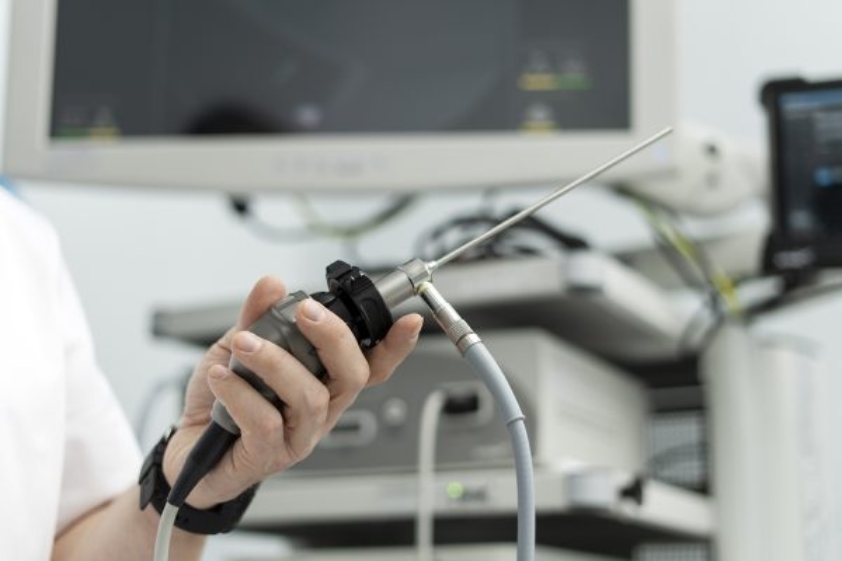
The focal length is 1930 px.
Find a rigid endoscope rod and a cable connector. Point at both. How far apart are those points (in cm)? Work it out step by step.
Rigid endoscope rod: pixel (545, 202), depth ≈ 117.1 cm
Cable connector: pixel (448, 319), depth ≈ 115.5 cm
Offset across the image ≈ 9.2 cm
Depth offset = 117.1 - 115.5 = 1.6 cm
Total distance = √(offset across the image² + depth offset²) = √(9.2² + 1.6²) = 9.3 cm
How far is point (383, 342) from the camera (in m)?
1.194
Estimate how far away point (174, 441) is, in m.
1.357
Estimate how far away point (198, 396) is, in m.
1.323
